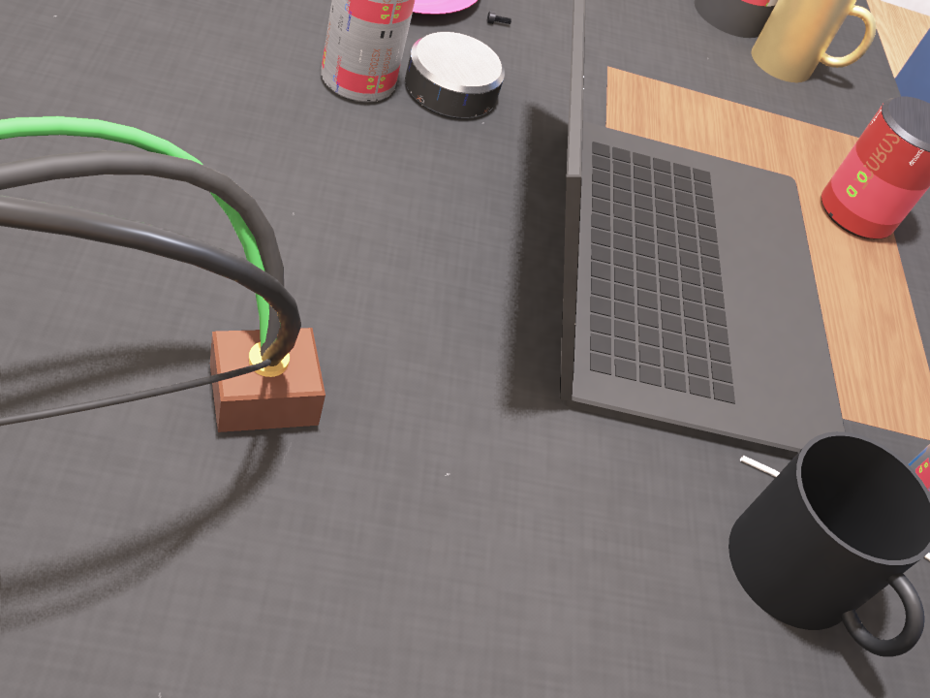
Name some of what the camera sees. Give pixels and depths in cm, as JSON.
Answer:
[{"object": "can", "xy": [883, 171], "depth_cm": 84.9}]

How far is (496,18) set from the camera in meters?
0.97

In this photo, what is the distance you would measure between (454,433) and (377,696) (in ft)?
0.60

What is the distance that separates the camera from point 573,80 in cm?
59.4

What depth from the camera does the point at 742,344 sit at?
0.76 meters

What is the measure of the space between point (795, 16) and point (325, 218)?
559 millimetres

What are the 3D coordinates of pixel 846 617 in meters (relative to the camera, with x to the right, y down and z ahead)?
(0.236, 0.166, 0.611)

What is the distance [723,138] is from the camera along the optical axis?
950 mm

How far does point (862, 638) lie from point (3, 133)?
0.56 m

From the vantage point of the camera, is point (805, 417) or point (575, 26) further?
point (805, 417)

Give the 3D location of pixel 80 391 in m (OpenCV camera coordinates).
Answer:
(-0.237, 0.026, 0.608)

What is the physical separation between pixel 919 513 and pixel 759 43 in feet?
2.03

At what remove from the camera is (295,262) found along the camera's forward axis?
717 millimetres

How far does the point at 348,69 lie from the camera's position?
0.82m

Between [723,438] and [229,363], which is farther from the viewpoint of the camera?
[723,438]

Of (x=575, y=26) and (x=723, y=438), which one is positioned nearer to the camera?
(x=575, y=26)

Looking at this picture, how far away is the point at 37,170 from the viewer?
47.9 centimetres

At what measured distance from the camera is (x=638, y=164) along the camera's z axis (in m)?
0.87
